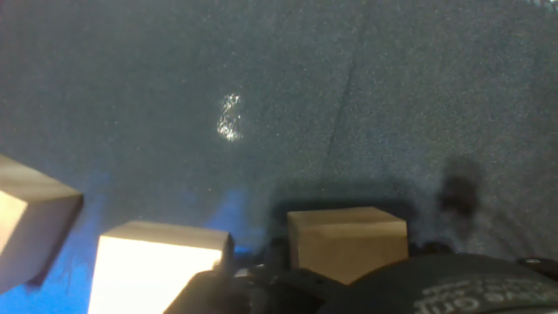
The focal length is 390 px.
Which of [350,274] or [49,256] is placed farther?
[49,256]

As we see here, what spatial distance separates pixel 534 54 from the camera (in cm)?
27.6

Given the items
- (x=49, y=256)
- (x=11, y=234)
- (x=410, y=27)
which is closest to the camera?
(x=11, y=234)

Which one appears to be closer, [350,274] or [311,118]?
[350,274]

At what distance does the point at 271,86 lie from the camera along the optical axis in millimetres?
260

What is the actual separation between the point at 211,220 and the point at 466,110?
0.615 feet

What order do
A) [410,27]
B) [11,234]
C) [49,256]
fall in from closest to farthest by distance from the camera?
[11,234]
[49,256]
[410,27]

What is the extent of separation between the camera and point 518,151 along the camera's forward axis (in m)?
0.273

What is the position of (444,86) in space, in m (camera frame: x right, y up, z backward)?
(0.109, 0.049, -0.270)

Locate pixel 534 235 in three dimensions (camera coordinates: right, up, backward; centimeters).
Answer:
(17.3, -5.3, -27.3)

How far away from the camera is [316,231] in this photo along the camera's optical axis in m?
0.199

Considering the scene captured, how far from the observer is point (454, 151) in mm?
269

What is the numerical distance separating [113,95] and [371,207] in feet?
0.598

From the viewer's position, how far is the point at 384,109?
0.872 feet

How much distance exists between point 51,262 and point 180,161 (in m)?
0.100

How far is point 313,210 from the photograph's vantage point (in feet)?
0.847

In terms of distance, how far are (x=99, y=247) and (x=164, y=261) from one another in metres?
0.032

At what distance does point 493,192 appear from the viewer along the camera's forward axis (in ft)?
0.889

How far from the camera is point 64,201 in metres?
0.228

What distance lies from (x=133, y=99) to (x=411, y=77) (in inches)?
7.25

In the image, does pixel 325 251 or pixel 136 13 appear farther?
pixel 136 13

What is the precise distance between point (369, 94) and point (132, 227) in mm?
171

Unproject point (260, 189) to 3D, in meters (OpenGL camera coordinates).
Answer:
(-0.016, -0.020, -0.258)
